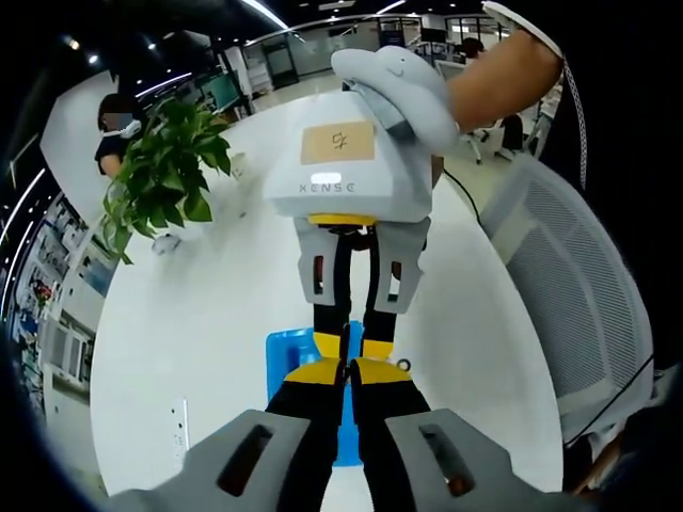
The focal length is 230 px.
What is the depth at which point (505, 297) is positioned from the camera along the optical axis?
27.4 cm

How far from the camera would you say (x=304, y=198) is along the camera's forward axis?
0.07 metres

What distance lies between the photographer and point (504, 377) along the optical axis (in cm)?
21.0

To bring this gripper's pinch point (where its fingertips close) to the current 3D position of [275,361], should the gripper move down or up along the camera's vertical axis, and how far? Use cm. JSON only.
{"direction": "down", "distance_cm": 7.1}

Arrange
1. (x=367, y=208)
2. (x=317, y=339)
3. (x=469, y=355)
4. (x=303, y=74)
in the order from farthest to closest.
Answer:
(x=303, y=74)
(x=469, y=355)
(x=317, y=339)
(x=367, y=208)

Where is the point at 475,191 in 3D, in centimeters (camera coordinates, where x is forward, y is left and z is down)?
(142.5, -96.7, -48.7)

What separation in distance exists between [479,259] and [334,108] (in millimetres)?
339

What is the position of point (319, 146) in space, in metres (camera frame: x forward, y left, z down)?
(0.071, 0.009, -0.038)

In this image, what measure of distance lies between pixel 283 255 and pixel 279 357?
0.645ft

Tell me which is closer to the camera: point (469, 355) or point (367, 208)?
point (367, 208)

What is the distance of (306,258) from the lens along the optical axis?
0.497 feet

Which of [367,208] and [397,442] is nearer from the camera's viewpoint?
[397,442]

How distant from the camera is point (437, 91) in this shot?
5.6cm

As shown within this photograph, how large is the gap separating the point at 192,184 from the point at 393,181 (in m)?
0.45

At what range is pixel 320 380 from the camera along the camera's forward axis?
84 millimetres

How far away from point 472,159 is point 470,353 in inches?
78.66

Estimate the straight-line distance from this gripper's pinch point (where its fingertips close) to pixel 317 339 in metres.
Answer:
0.04

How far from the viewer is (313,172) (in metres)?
0.07

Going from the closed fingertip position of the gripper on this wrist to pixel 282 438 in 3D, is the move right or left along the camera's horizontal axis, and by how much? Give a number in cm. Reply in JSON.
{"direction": "left", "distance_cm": 2.1}

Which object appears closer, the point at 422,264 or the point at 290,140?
the point at 290,140

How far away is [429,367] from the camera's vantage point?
247 millimetres

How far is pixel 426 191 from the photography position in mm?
89

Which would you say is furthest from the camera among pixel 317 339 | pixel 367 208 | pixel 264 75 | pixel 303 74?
pixel 303 74

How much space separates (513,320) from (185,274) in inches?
25.52

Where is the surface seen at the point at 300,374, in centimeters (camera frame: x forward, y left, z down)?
(8.6, 1.9, 5.1)

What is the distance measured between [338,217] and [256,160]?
0.75 metres

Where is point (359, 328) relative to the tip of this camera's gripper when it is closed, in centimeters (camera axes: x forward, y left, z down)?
(13.3, -1.2, 2.3)
